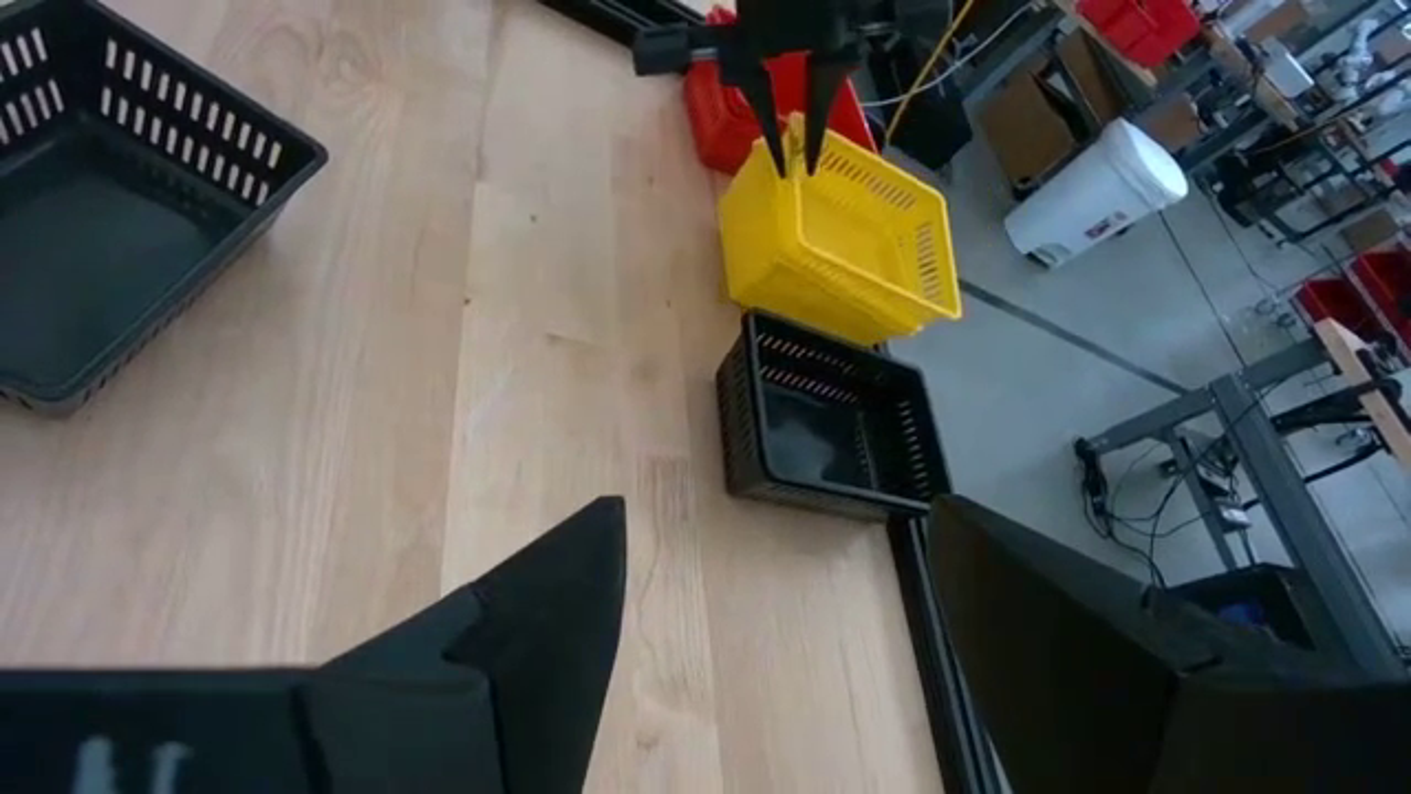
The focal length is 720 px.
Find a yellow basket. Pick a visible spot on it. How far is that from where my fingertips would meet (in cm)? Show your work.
Where the fingertips would meet: pixel (779, 522), depth: about 10.9 cm
Yellow basket: pixel (801, 250), depth: about 45.0 cm
Forward = object depth - fingertip depth = 45.0 - 10.9 = 34.1 cm
Right of the fingertips: about 4.7 cm
Down from the fingertips: about -11.3 cm
Total distance = sqrt(forward^2 + right^2 + down^2) = sqrt(34.1^2 + 4.7^2 + (-11.3)^2) = 36.2 cm
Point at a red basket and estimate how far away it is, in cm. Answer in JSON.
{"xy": [717, 109], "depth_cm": 54.2}
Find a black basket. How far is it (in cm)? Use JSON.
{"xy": [825, 409], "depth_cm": 50.6}
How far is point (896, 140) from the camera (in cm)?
290.5
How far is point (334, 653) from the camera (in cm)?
27.3
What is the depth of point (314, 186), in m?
0.36
